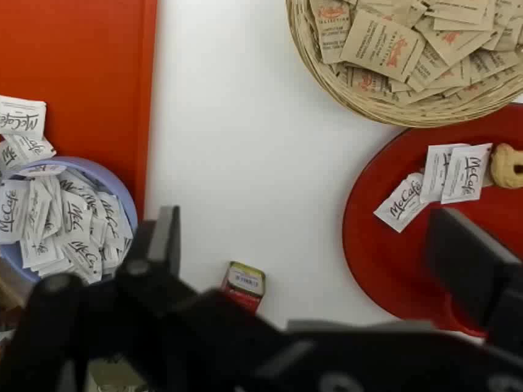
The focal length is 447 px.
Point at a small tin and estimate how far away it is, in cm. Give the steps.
Position in the image: (244, 282)
Edge pixels: (224, 277), (264, 294)
Size in pixels = √((264 - 224)² + (294 - 277)²) = 43 px
Actual size ≈ 4.8 cm
Depth = focal length × actual size / size in pixels = 447 × 4.8 / 43 = 49.9 cm
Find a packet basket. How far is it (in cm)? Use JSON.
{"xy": [331, 86], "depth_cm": 38.1}
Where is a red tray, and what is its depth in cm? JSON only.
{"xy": [27, 47], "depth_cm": 48.1}
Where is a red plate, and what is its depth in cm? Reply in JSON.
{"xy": [375, 249], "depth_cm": 48.6}
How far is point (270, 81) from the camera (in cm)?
45.4
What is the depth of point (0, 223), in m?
0.481
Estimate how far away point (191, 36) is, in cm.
45.2
